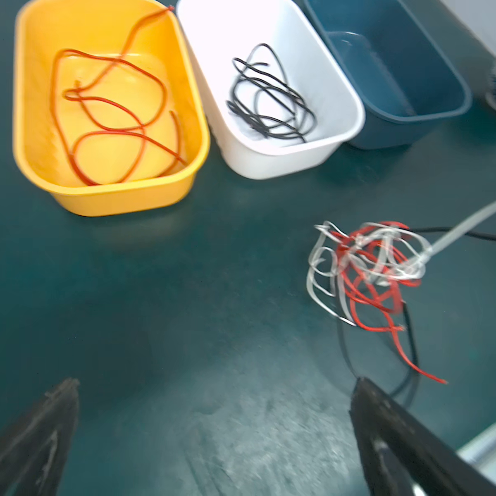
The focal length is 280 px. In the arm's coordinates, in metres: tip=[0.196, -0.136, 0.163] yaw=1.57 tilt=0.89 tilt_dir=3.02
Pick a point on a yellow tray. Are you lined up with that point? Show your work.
Yellow tray: at (89, 26)
Going straight down, the gripper lands at: (182, 383)
Gap right in the image: about -0.125 m
Gap up in the image: about 0.361 m
Image right, in the arm's axes = (cos(yaw), sin(yaw)) = (cos(1.57), sin(1.57)) = (0.001, 1.000)
Image up, in the arm's axes = (-sin(yaw), cos(yaw)) = (-1.000, 0.001)
Move = gap right * image right + gap up * image up = -0.125 * (0.001, 1.000) + 0.361 * (-1.000, 0.001) = (-0.361, -0.125) m
Goal = tip + move = (0.196, -0.136) + (-0.361, -0.125) = (-0.165, -0.261) m
Distance to move = sqrt((-0.361)^2 + (-0.125)^2) = 0.382 m
Lined up (within 0.02 m)? 0.382 >= 0.02, so no
